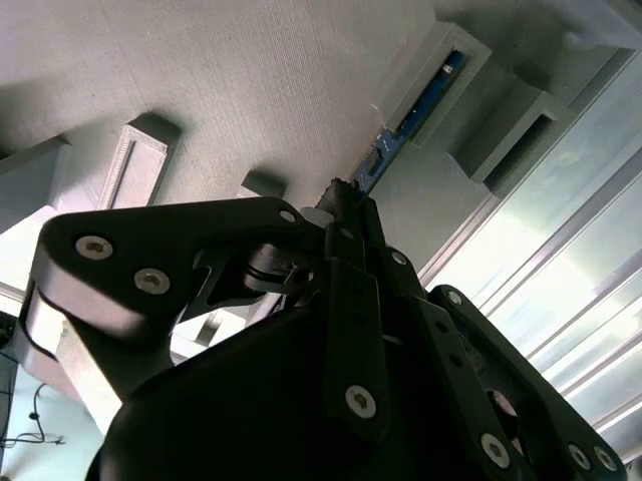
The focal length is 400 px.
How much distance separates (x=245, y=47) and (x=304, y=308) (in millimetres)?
98

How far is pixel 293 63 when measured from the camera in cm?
14.1

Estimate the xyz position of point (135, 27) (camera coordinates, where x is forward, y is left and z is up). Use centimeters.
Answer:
(13.7, 6.4, 7.3)

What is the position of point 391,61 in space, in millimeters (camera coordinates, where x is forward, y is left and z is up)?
(140, -25, 62)

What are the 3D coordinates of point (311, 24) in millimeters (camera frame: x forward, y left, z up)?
(135, 3, 73)

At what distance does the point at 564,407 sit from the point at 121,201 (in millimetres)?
166

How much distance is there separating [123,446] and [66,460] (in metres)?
2.023

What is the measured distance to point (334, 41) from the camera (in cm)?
13.7

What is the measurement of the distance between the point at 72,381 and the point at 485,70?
0.151m

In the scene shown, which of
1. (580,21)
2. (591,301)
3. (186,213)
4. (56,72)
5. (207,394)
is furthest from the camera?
(591,301)

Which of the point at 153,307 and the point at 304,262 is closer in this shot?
the point at 153,307

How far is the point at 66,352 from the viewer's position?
0.243 ft

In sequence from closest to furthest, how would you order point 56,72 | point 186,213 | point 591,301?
point 186,213
point 56,72
point 591,301

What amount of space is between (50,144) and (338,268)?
0.437ft

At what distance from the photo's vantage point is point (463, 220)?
171mm

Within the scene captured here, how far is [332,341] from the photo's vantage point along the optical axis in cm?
7.6

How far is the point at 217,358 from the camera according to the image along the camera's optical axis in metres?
0.070

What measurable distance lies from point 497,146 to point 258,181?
90 mm

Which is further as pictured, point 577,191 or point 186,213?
point 577,191

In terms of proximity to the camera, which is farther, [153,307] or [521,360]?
[521,360]

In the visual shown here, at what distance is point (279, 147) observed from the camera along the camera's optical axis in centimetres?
15.8

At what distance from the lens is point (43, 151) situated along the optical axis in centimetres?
15.3

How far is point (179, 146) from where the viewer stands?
0.522ft
